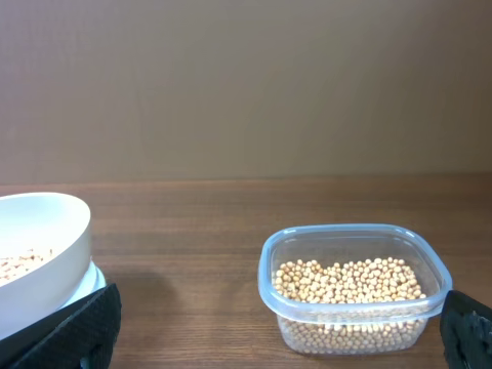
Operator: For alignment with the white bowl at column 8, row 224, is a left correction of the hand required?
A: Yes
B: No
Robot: A
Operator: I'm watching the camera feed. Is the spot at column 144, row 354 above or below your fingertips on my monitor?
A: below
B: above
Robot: A
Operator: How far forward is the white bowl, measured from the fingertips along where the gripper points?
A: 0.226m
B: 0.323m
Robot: A
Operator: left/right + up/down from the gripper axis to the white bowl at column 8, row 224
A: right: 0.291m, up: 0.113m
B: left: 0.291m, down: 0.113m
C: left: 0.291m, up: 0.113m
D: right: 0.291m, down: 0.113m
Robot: B
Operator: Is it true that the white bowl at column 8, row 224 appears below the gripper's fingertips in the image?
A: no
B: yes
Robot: A
